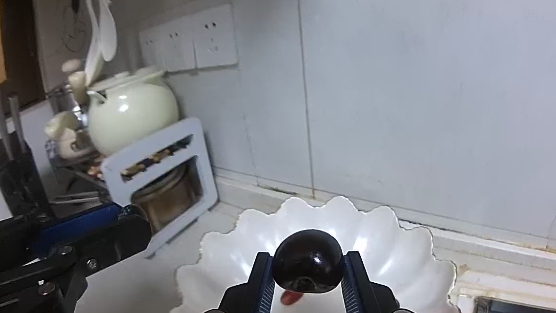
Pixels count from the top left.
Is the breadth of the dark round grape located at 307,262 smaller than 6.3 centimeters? Yep.
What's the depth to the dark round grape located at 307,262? Estimated at 11.2 centimeters.
